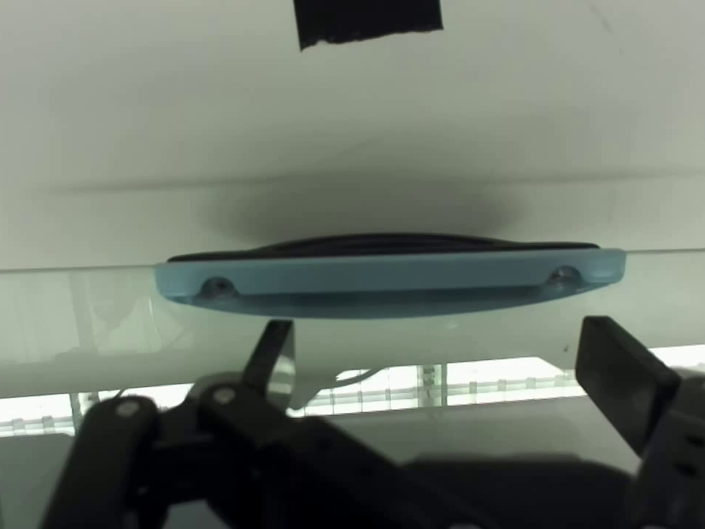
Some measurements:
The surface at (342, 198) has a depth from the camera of 19.8 cm.
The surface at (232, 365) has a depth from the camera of 20.7 cm.
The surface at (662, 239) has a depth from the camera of 21.3 cm.
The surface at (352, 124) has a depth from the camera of 19.3 cm.
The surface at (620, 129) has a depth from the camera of 20.3 cm.
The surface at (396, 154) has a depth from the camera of 19.7 cm.
